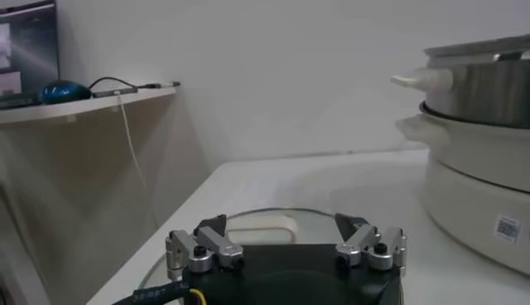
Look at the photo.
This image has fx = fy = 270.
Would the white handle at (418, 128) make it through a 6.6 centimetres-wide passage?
yes

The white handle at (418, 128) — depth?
31.2 centimetres

